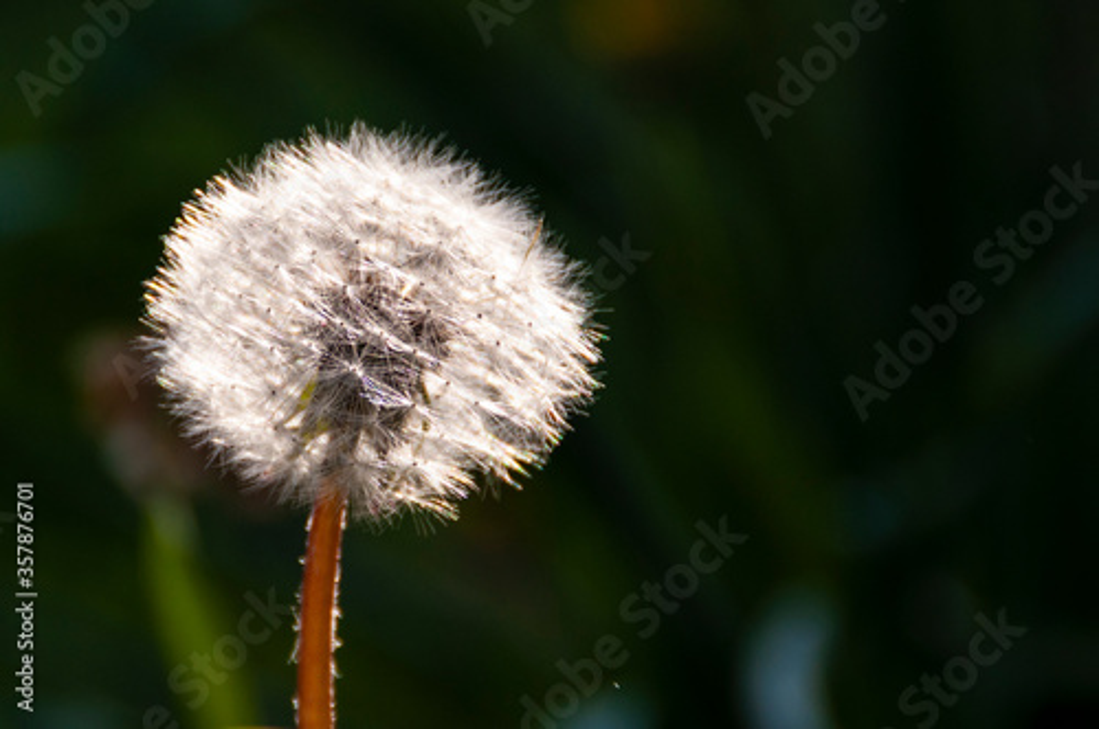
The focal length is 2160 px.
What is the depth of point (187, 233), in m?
0.217
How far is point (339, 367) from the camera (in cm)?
20.5
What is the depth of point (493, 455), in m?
0.210
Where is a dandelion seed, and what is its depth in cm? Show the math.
Location: (368, 323)
Edge pixels: (157, 279), (592, 380)
Size in pixels = sqrt((592 - 157)^2 + (380 - 279)^2) = 447 px
Actual size ≈ 4.4 cm
Depth = focal length * actual size / size in pixels = 2160 * 4.4 / 447 = 21.3 cm
